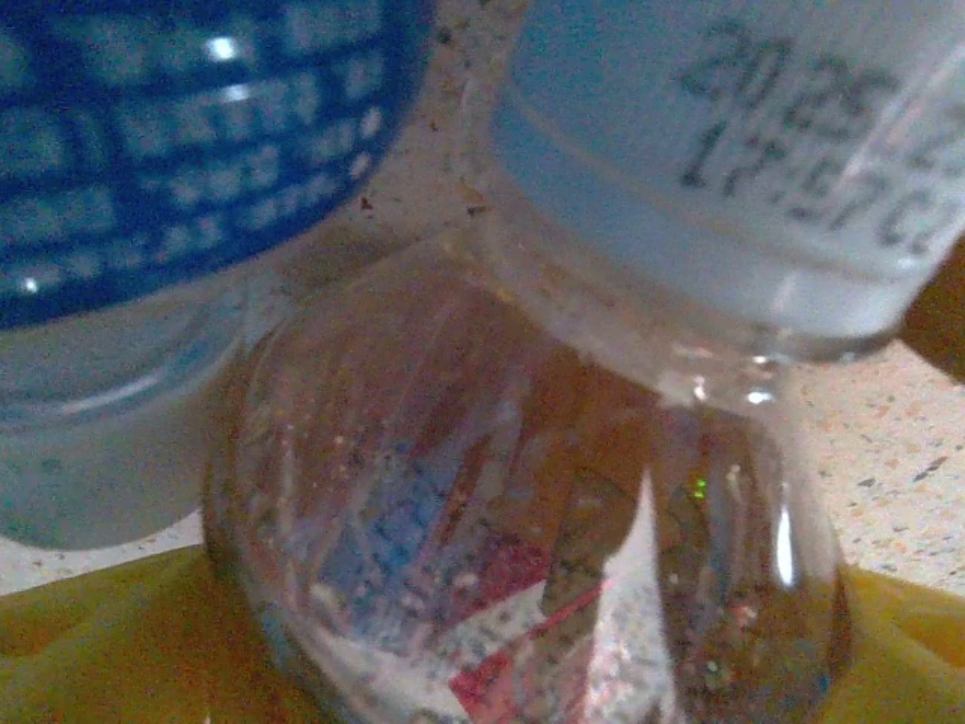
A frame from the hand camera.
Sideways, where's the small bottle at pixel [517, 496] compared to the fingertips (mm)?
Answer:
Right 3 mm
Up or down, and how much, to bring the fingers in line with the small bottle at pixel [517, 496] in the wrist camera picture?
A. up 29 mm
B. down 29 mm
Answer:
A. up 29 mm
